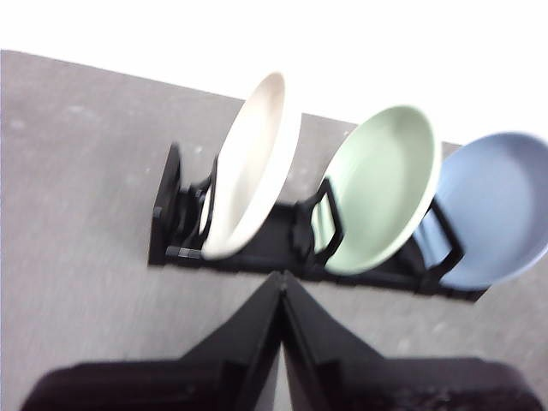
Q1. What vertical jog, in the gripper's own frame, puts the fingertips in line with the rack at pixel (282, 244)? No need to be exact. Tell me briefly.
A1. The gripper should go 0.14 m down.

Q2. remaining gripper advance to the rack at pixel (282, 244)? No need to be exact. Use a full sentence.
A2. Counting only the direction the gripper points, the rack at pixel (282, 244) is ahead of the jaw tips by 0.33 m.

